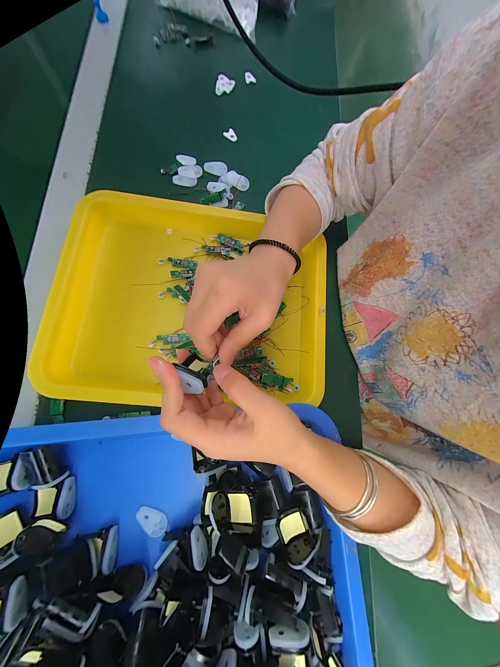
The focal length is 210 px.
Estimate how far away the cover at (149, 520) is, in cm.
23.4
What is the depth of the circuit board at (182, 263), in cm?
29.9
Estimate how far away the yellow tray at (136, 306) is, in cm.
27.2
